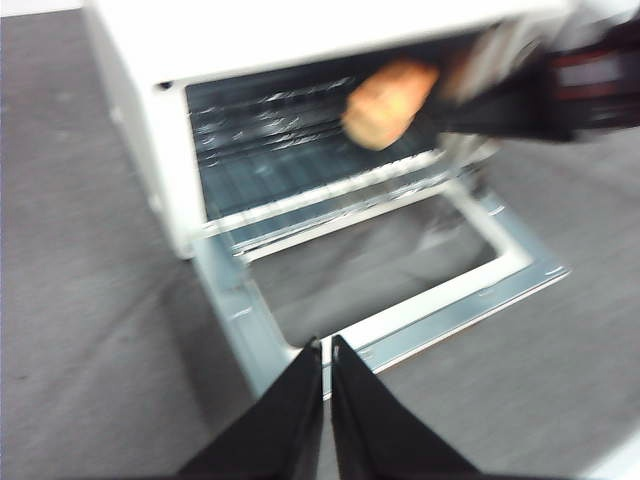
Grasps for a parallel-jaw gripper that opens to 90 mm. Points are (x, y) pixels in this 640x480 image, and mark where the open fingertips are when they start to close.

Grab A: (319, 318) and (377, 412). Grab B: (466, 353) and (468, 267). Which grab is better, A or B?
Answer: B

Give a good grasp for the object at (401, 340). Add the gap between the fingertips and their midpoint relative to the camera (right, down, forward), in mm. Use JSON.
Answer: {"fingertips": [[446, 277], [516, 327]], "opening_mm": 72, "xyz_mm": [137, 55, 406]}

